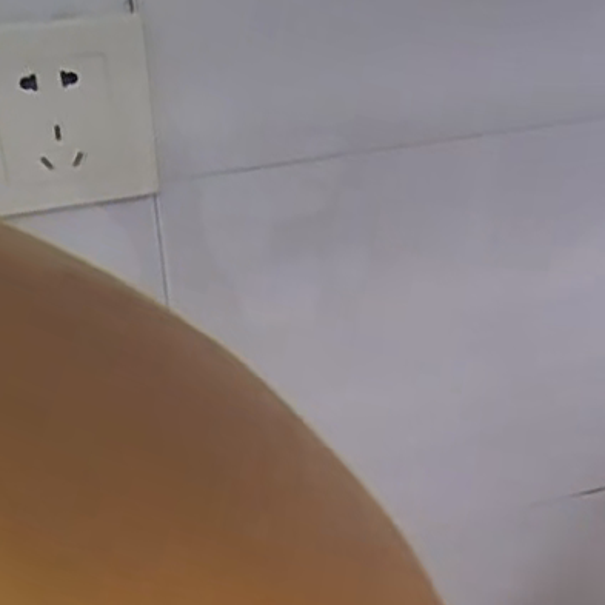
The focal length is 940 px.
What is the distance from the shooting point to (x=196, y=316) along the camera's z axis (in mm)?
517

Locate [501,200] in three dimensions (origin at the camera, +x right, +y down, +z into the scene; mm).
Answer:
(115, -59, 542)

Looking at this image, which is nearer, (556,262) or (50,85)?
(50,85)

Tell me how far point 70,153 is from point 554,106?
25.4 centimetres

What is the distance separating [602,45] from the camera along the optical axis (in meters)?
0.46

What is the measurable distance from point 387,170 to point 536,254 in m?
0.14

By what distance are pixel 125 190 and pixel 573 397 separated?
1.214ft

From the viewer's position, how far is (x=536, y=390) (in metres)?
0.65

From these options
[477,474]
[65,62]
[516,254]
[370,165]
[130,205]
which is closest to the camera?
[65,62]

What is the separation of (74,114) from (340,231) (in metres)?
0.17

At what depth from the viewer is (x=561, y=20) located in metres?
0.43

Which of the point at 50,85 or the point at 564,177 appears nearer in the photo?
the point at 50,85

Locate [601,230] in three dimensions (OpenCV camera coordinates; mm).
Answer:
(187, -45, 584)

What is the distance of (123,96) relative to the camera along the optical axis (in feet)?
1.37

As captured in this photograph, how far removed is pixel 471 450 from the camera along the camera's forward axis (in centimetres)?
65.9

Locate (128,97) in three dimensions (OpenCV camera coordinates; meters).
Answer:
(-0.077, -0.091, 0.418)

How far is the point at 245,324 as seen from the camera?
1.746ft

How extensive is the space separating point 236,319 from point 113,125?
144mm

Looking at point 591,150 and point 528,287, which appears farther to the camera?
point 528,287

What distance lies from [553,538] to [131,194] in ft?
1.43

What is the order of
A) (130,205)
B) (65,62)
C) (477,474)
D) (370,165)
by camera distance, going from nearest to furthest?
(65,62) < (130,205) < (370,165) < (477,474)

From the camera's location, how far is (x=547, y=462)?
67.9cm

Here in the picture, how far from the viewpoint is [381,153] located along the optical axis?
48.8 centimetres
